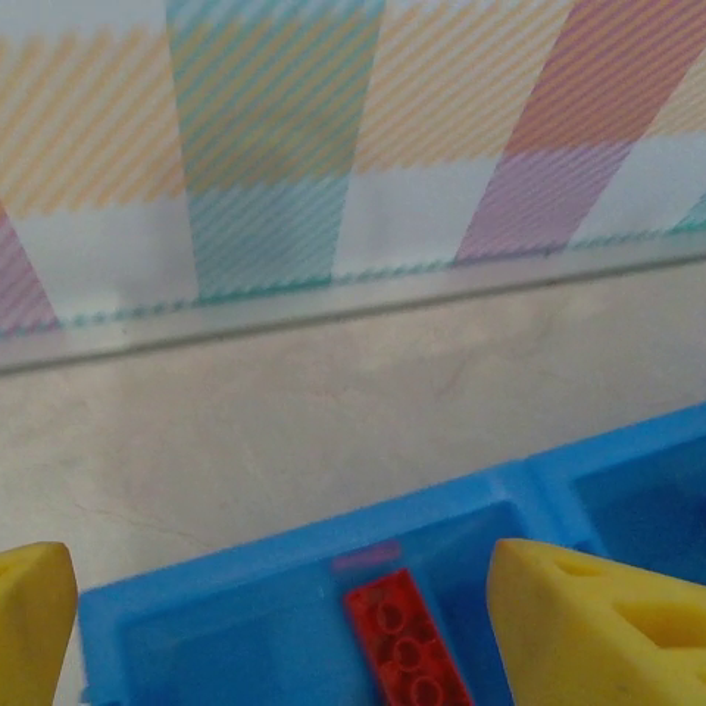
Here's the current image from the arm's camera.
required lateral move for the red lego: right
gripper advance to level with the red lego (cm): 10.4
